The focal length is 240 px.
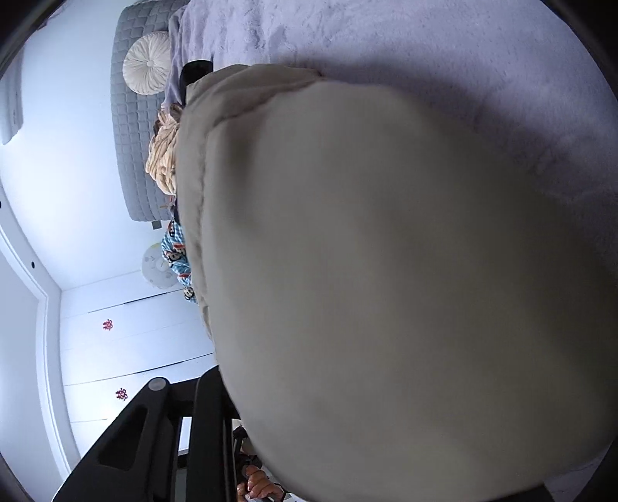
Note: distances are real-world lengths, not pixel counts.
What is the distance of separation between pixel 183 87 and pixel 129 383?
7.425 feet

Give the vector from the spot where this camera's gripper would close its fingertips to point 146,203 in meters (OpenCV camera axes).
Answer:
(-1.187, -0.513, 1.388)

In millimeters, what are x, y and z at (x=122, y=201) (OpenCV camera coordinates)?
(-1565, -559, 1616)

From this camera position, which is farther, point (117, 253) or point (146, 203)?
point (117, 253)

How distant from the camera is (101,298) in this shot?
192.1cm

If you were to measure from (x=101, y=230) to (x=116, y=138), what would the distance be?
42.39 inches

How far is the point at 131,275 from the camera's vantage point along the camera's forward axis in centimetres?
224.5

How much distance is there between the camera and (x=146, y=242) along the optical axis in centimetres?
210.4

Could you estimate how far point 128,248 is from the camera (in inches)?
79.29

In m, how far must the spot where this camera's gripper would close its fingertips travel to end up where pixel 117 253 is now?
2.663

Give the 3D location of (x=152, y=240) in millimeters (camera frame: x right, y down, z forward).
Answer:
(-1542, -260, 2133)

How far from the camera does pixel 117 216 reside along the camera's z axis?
168.6cm

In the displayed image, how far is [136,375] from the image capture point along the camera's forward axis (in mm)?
1612

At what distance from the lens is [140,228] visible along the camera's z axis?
6.378 feet

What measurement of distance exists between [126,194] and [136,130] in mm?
525

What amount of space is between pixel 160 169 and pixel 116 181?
112.8cm

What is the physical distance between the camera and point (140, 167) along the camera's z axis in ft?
4.100

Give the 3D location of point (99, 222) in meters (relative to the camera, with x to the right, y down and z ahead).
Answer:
(-1.851, -0.397, 1.589)

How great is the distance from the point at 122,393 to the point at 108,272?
52.97 inches

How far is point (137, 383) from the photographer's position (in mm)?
1571

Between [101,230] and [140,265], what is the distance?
0.687 m
